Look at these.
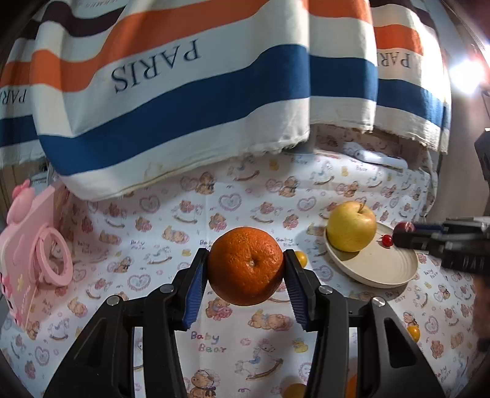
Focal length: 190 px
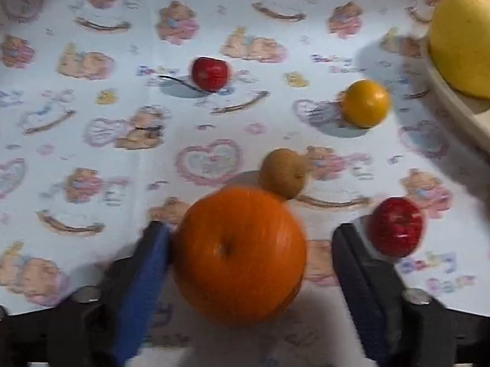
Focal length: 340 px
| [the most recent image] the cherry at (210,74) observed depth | 21.0 cm |
